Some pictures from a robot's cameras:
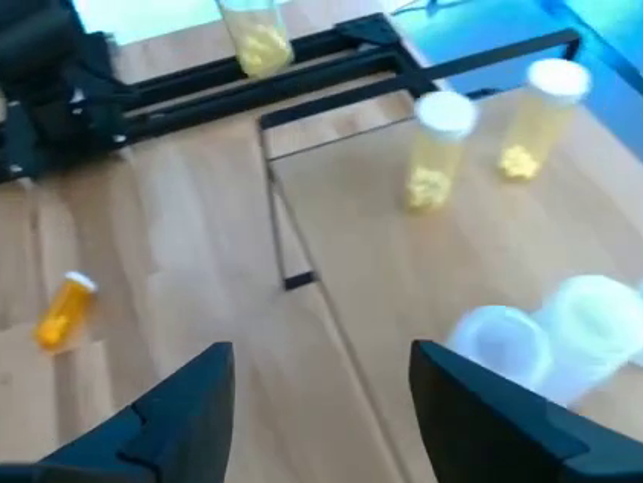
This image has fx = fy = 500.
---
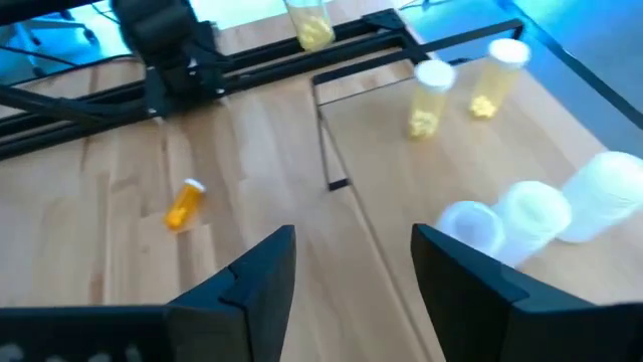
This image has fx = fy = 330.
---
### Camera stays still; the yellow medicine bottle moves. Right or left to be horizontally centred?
right

